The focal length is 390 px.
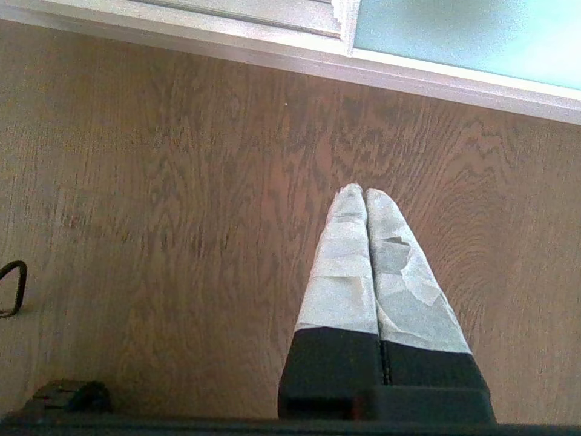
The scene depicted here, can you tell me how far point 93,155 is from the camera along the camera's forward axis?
1.993 feet

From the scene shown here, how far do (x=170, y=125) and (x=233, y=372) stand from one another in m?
0.386

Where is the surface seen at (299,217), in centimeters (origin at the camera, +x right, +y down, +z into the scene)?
(1.5, -0.1, 59.0)

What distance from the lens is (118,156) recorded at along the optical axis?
1.985ft

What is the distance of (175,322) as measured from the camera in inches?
24.13

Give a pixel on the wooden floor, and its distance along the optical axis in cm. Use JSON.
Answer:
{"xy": [178, 212], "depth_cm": 60.4}

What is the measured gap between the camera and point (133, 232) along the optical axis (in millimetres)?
610

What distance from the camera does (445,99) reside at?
56.4 centimetres

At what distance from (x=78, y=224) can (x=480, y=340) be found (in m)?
0.635

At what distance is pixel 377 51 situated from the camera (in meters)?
0.478

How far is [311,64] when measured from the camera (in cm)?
55.1

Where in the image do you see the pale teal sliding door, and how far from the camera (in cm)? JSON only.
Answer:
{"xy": [542, 48], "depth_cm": 38.8}

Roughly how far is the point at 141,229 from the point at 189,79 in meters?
0.234

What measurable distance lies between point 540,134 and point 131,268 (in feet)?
2.135

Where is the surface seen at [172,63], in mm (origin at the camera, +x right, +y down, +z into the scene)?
(-172, -227, 590)

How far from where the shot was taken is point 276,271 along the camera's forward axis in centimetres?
59.7
